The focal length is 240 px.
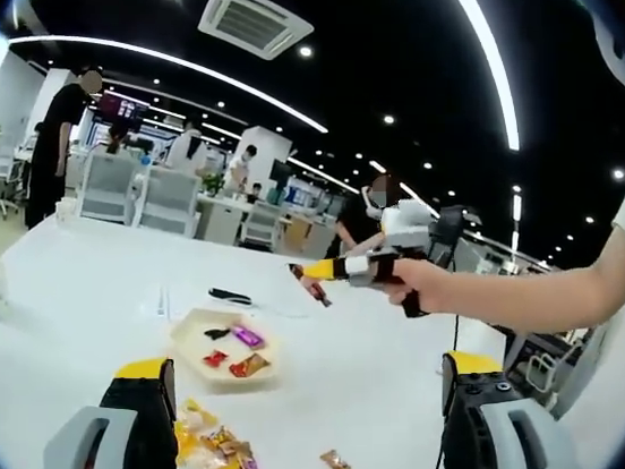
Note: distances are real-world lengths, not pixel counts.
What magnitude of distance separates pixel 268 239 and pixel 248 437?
10.158 feet

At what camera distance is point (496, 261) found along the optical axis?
15.237 ft

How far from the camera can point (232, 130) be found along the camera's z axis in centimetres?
577.7

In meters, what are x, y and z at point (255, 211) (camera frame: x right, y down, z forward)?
(-0.725, -0.299, 2.990)

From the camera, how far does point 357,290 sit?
3.711ft

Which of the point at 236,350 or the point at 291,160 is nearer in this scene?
the point at 236,350

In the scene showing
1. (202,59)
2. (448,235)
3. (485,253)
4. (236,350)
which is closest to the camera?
(236,350)

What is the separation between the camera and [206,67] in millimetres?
2706

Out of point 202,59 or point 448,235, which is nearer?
point 448,235

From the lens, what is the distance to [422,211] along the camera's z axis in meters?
0.312

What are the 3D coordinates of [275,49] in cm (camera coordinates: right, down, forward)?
(-34.9, -187.7, 187.5)

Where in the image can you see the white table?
(74, 275)

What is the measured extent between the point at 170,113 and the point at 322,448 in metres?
7.033

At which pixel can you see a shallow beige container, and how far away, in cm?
(189, 348), 34.5 cm

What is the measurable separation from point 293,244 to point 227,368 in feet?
15.276

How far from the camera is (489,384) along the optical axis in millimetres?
60

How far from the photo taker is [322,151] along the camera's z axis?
218.33 inches

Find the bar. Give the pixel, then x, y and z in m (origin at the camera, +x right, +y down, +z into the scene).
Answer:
(310,286), at (-0.002, 0.075, 0.346)

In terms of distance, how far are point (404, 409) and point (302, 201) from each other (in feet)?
17.149

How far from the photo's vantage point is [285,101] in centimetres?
365.7
